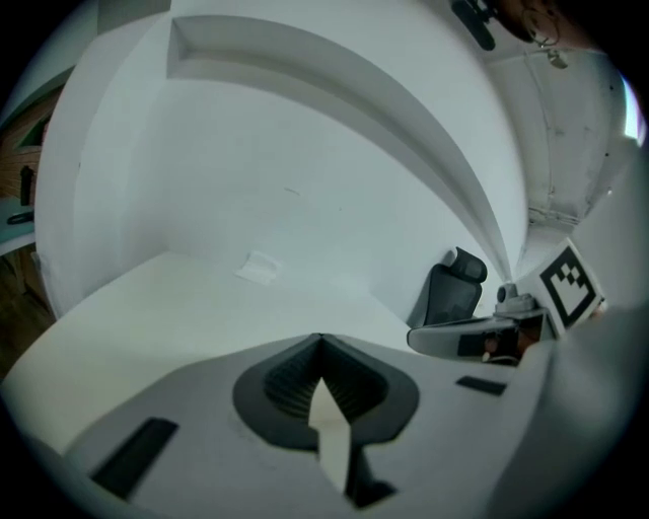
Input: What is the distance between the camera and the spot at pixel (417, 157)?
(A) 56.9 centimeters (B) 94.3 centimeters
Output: (A)
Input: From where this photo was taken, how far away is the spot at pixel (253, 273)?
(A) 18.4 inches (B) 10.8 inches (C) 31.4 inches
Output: (A)
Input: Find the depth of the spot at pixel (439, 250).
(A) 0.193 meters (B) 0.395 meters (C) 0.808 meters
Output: (C)
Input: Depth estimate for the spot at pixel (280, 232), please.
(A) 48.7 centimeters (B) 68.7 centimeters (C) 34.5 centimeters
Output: (A)
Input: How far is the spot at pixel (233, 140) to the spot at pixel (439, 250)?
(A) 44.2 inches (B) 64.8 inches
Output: (A)
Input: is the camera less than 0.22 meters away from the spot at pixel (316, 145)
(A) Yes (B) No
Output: (B)
